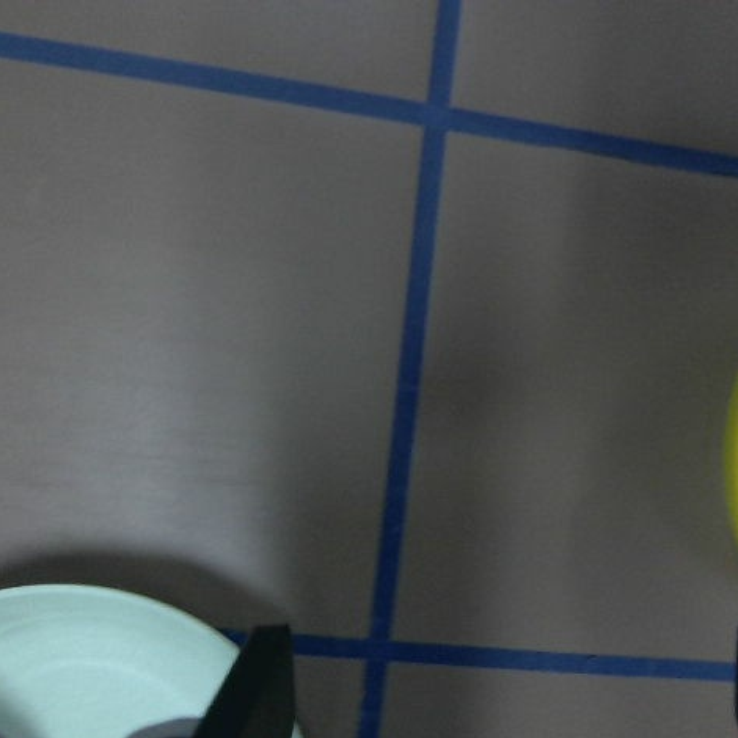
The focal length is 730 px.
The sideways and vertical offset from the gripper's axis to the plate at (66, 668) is 18cm to the left and 8cm down.
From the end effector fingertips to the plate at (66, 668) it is 25cm.
